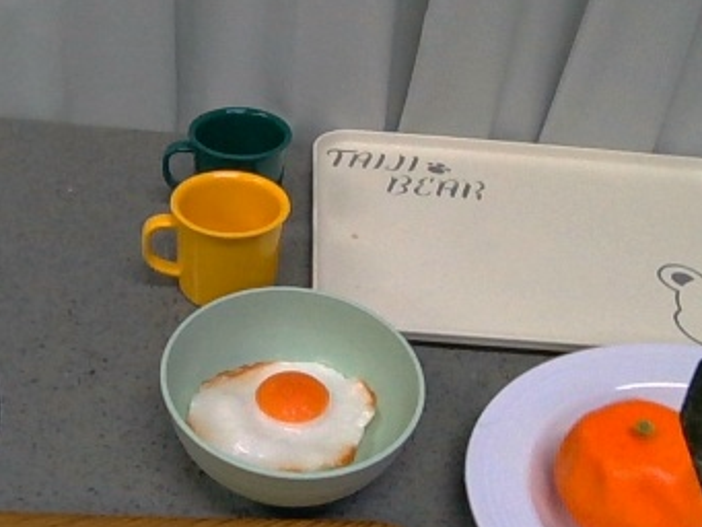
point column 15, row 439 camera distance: 43 centimeters
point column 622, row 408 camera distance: 43 centimeters
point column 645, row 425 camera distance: 41 centimeters
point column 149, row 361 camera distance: 50 centimeters
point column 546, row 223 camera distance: 68 centimeters
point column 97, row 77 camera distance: 71 centimeters
